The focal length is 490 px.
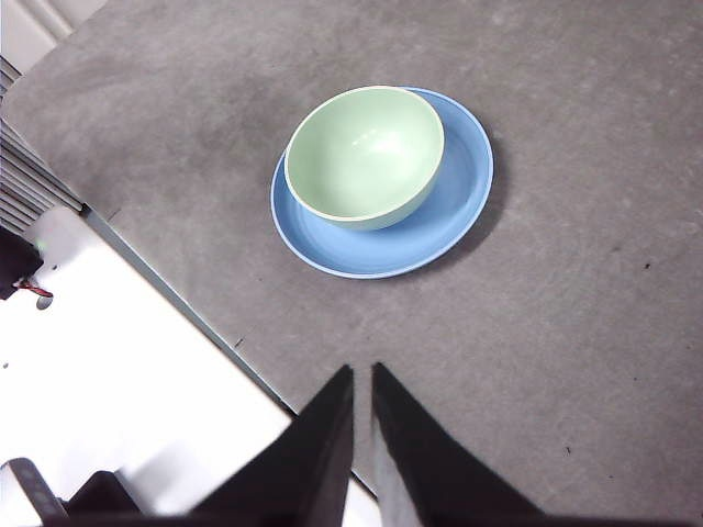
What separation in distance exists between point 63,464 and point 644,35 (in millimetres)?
638

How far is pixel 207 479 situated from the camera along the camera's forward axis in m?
0.38

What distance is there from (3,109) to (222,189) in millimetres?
394

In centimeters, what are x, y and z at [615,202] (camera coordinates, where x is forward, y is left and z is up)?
(39.5, -20.2, 4.7)

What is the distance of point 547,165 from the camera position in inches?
16.69

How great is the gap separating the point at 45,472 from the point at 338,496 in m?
0.43

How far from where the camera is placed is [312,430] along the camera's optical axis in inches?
3.50

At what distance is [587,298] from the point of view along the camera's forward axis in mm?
368

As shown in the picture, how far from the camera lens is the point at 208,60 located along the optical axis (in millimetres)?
600

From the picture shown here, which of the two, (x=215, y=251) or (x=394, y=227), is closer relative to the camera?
(x=394, y=227)

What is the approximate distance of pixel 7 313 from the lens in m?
0.50

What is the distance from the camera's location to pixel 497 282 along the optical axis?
1.277 ft

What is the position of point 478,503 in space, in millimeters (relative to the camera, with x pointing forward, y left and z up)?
(68, -16, -33)

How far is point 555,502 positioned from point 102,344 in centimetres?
39.7

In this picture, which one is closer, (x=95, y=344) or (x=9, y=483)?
(x=9, y=483)

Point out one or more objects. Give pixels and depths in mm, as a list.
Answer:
- blue plate [461,181]: 430 mm
- green bowl [365,155]: 460 mm

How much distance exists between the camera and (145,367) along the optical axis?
17.24 inches
